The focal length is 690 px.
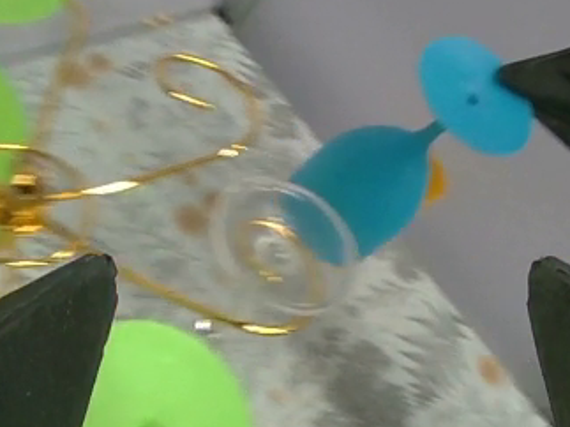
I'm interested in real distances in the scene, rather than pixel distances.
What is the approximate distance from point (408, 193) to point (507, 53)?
413mm

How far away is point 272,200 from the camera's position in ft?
1.039

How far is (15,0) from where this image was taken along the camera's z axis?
312 mm

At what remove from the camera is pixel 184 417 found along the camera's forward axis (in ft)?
0.784

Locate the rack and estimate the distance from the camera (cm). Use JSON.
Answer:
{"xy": [32, 198], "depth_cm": 27.0}

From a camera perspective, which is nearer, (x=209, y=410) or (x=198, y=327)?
(x=209, y=410)

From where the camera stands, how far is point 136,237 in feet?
2.239

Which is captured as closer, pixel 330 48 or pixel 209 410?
pixel 209 410

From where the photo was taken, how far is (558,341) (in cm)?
12.8

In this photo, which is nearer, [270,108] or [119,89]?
[119,89]

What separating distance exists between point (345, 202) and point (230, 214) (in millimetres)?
138

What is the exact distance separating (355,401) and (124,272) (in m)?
0.269

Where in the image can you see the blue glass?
(376,180)

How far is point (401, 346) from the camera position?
786 millimetres

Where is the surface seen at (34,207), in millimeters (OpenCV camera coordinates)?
(-96, -3, 272)

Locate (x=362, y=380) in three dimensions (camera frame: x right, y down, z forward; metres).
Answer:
(0.083, 0.176, 0.731)

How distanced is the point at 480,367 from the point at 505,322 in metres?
0.091

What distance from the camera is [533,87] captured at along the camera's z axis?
369 mm

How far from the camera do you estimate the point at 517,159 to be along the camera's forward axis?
0.796m
